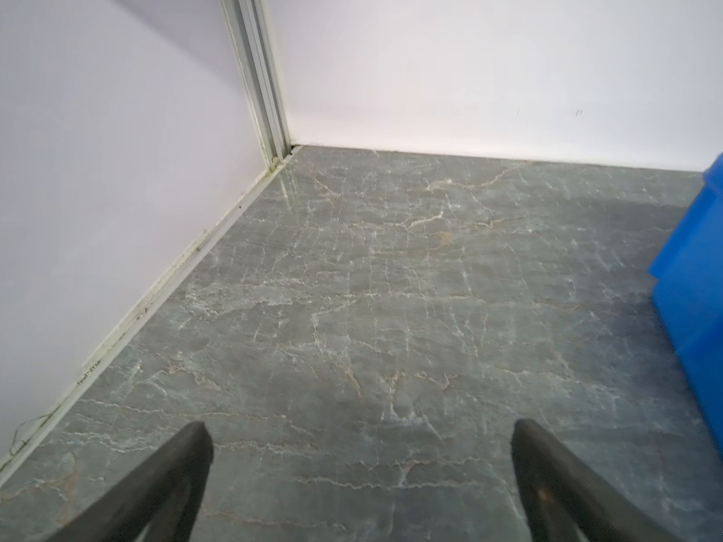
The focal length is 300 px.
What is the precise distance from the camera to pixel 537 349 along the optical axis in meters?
0.21

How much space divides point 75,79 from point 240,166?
19.3 centimetres

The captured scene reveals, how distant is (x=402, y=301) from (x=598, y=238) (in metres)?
0.18

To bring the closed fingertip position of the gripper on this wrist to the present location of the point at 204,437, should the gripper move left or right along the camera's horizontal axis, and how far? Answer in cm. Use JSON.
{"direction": "left", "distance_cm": 4.5}

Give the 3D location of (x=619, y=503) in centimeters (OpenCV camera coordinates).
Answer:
(5.3, 4.5, 6.5)

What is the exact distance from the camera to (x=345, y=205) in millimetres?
337

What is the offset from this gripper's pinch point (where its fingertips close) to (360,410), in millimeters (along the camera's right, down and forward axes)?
(3, 30, 93)

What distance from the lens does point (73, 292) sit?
0.782 ft

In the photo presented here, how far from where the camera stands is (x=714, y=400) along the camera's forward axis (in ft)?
0.54

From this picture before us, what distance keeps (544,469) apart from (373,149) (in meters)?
0.43

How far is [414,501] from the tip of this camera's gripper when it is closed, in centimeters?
9.1

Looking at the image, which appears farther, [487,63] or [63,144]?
[487,63]

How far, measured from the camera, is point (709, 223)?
0.560 ft

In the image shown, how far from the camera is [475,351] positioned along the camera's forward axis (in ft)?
0.69

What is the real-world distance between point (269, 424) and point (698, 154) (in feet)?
1.68

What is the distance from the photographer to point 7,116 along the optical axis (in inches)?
7.60

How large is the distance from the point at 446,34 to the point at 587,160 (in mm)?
226

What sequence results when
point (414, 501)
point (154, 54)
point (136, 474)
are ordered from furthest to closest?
point (154, 54), point (414, 501), point (136, 474)

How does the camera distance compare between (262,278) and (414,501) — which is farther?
(262,278)

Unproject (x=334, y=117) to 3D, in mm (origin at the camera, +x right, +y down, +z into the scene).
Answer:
(-40, -209, 441)

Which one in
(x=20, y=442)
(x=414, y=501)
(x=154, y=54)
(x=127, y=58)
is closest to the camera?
(x=414, y=501)

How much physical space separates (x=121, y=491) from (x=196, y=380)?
0.515 ft

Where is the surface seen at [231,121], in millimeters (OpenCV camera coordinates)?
(-169, -181, 389)

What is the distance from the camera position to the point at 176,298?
25.7cm

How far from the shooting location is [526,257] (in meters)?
0.26

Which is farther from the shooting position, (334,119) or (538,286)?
(334,119)

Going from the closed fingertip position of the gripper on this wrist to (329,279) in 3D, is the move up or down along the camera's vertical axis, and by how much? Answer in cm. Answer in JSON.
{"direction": "up", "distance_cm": 4.3}
